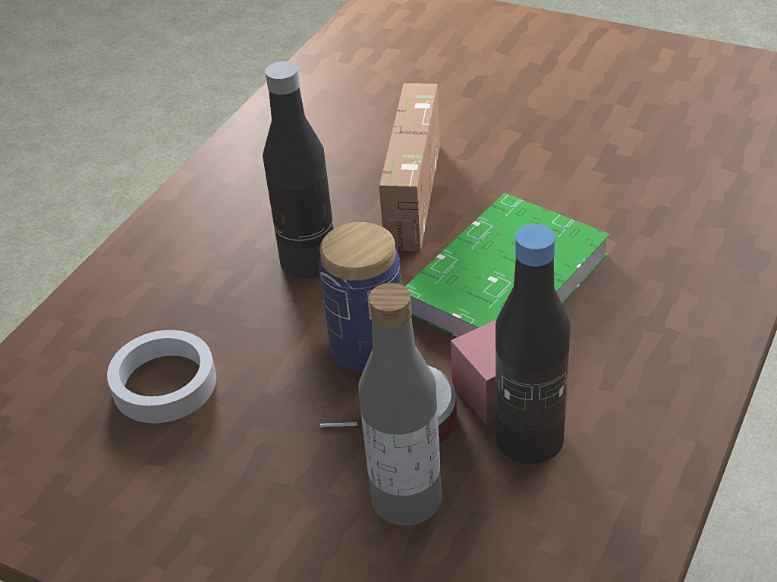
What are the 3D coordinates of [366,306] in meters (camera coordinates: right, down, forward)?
(-0.019, 0.014, 1.048)

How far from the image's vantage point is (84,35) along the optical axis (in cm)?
309.7

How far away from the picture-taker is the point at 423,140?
123.9 centimetres

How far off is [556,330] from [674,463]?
0.183 m

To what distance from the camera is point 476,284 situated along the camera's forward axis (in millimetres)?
1154

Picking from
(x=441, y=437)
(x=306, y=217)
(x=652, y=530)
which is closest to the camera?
(x=652, y=530)

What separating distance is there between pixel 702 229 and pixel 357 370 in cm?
40.6

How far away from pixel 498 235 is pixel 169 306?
1.126 feet

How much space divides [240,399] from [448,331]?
0.692 ft

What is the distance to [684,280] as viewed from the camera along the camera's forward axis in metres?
1.181

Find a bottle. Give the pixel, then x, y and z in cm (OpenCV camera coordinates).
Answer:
[532,355], at (11.3, 5.1, 93.0)

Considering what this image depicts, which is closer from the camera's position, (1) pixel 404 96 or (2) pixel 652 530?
(2) pixel 652 530

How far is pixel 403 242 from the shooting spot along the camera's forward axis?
123.3 cm

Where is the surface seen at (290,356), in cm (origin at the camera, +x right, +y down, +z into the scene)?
(-9.4, 6.3, 113.5)

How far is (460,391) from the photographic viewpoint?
1081mm

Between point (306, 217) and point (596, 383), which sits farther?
point (306, 217)

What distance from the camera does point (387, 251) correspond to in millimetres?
1036

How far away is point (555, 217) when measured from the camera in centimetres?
122.3
